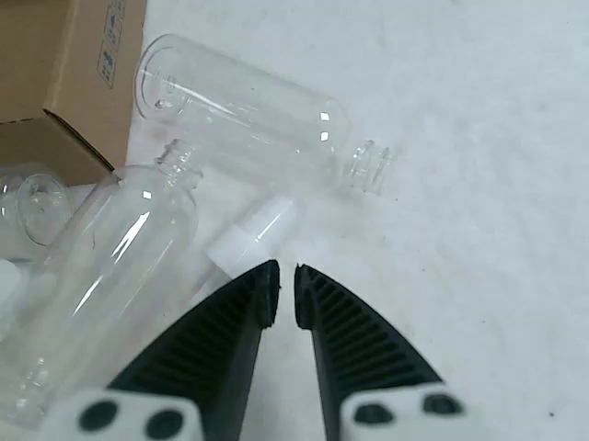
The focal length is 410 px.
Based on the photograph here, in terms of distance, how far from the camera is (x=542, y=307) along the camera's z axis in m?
0.162

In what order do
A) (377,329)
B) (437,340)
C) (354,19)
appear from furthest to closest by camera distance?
1. (354,19)
2. (437,340)
3. (377,329)

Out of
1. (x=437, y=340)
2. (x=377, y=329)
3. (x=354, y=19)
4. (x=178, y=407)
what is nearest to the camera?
(x=178, y=407)

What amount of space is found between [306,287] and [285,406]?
6.2cm

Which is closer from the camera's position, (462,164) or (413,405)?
(413,405)

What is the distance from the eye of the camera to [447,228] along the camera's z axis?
0.585 feet

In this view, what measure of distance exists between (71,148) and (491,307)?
7.15 inches

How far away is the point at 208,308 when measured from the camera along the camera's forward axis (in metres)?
0.109

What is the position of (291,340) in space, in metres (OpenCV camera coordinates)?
(-0.005, 0.048, 0.168)

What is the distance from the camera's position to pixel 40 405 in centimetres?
16.9

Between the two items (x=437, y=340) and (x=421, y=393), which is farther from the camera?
(x=437, y=340)

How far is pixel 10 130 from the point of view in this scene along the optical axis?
15.7 centimetres

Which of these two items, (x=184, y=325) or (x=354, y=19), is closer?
(x=184, y=325)

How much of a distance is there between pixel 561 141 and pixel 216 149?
16.0 cm

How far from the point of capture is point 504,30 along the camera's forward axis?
215 millimetres

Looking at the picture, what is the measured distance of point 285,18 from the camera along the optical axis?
23.5cm

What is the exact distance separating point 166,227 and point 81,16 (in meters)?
0.094

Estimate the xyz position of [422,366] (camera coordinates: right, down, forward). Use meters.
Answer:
(0.025, 0.031, 0.089)

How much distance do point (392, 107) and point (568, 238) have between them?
0.097 meters

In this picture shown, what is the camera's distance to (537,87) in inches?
7.87

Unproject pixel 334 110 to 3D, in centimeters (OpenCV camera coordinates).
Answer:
(1.5, -5.5, 20.7)

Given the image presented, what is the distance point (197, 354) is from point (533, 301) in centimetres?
13.4

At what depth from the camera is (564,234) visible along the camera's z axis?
0.172 metres
